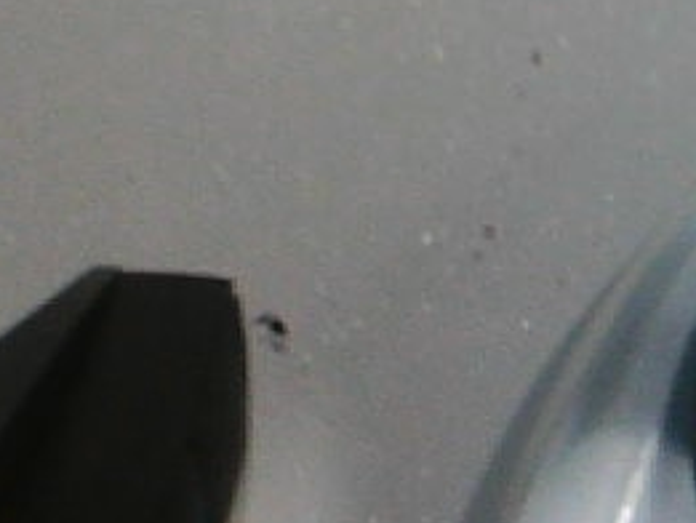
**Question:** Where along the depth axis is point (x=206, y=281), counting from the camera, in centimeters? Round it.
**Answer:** 11

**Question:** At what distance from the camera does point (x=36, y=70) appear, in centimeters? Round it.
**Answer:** 12

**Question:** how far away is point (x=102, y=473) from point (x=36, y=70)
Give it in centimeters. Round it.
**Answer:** 5

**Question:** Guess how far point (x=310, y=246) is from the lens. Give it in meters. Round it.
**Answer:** 0.13

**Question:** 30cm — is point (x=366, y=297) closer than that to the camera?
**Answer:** yes

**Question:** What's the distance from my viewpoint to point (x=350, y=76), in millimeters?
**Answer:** 122

